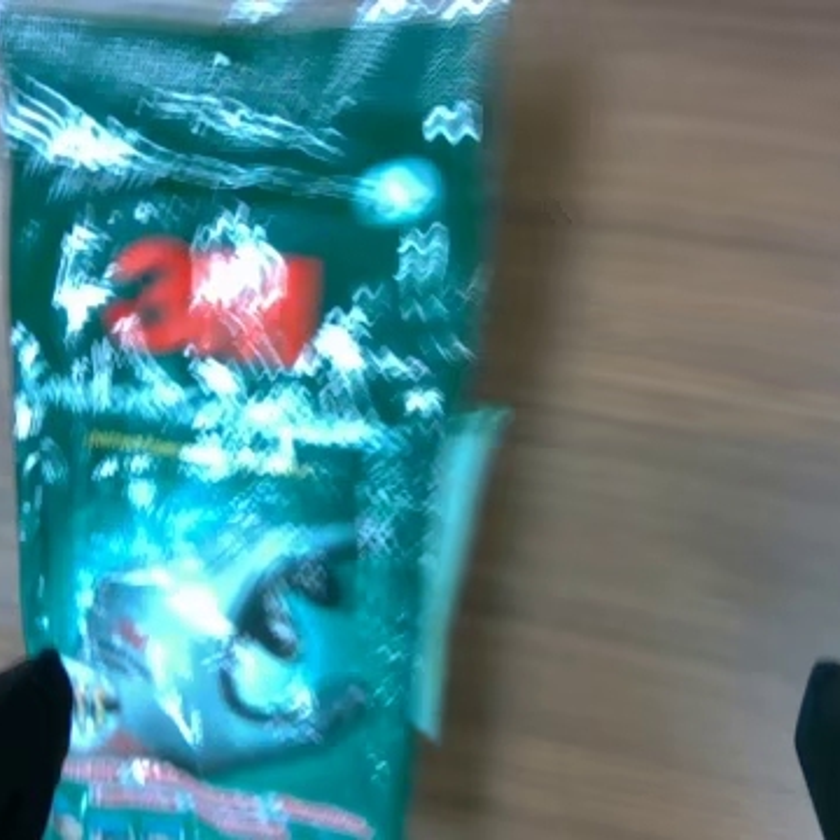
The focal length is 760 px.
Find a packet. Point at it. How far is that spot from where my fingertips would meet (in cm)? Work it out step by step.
Where the fingertips would meet: at (432, 695), depth ~ 9.5 cm
Packet: at (250, 162), depth ~ 19.3 cm
Ahead = object depth - fingertip depth = 19.3 - 9.5 = 9.8 cm
Right of the fingertips ~ -4.6 cm
Down from the fingertips ~ -10.0 cm
Total distance = sqrt(ahead**2 + right**2 + down**2) = sqrt(9.8**2 + (-4.6)**2 + (-10.0)**2) = 14.7 cm
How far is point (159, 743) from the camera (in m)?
0.226
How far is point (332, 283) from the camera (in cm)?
19.4
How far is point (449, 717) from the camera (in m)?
0.270
